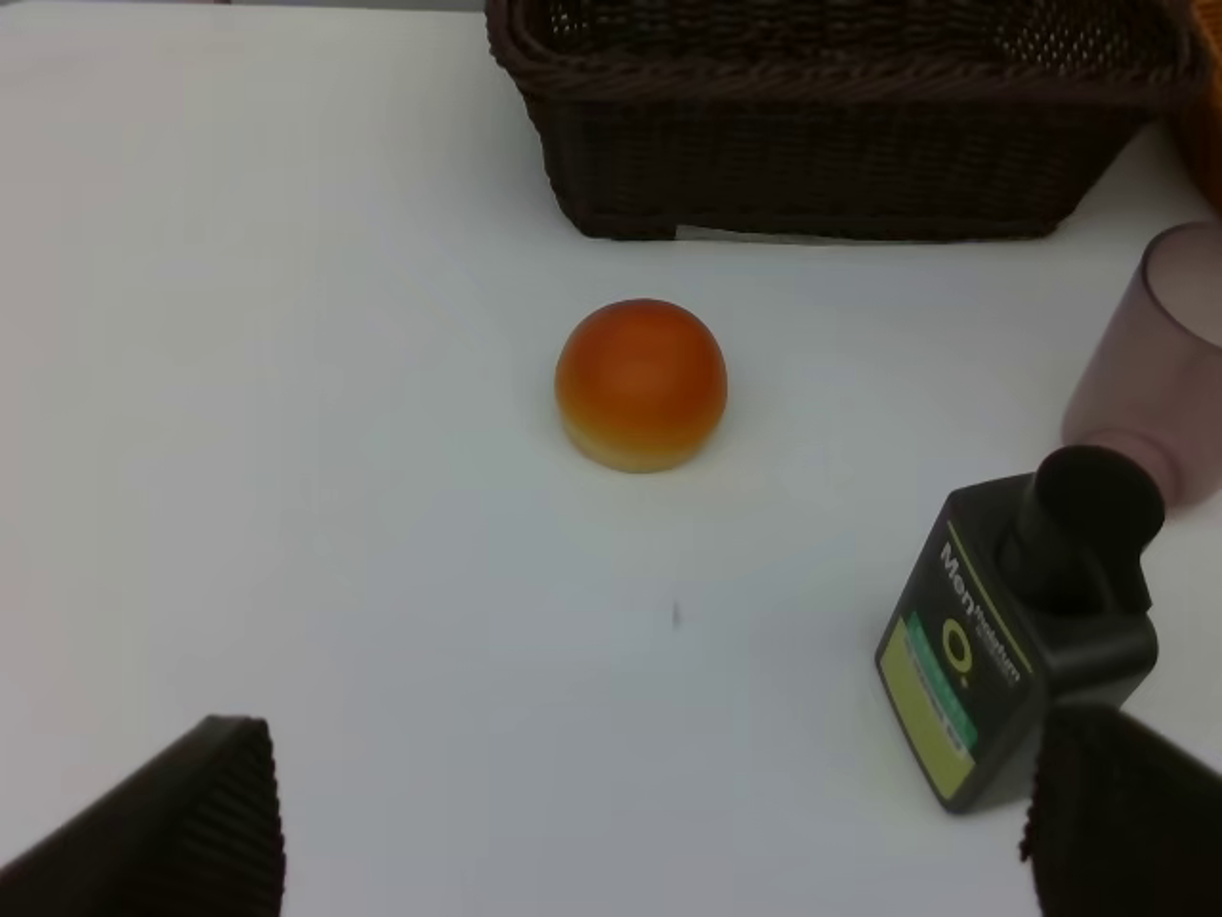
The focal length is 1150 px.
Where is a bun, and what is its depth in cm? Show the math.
Pixel: (644, 383)
Endpoints: (641, 298), (641, 472)
Span in the image = 472 - 298 = 174 px
True span ~ 6.6 cm
Depth = focal length * true span / span in the image = 1150 * 6.6 / 174 = 43.6 cm
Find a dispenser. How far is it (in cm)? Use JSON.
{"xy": [1012, 652], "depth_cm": 31.0}
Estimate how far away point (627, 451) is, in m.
0.434
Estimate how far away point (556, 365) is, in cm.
48.4
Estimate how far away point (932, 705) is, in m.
0.366
